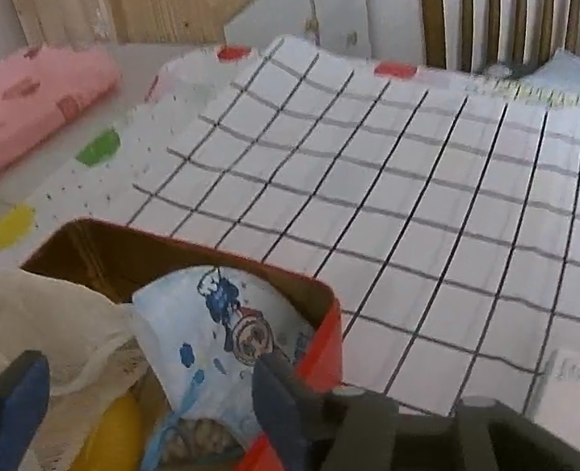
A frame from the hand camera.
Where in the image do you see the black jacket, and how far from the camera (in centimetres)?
Can't see any black jacket.

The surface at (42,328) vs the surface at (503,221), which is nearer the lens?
The surface at (42,328).

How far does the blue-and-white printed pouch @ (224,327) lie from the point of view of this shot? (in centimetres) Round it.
Approximately 28 cm.

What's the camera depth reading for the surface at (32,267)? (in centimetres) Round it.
Approximately 34 cm.

